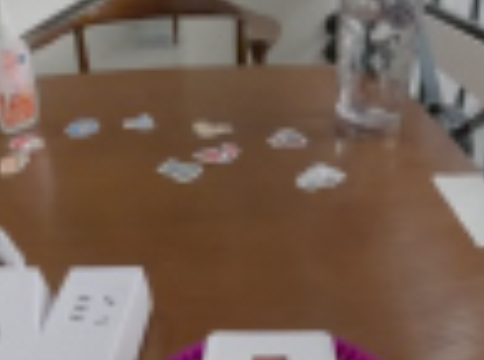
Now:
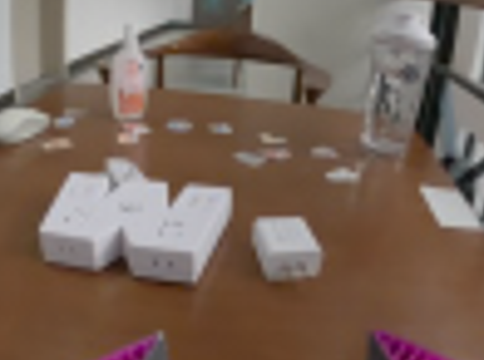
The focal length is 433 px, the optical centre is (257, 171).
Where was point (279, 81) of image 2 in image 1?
[219, 37]
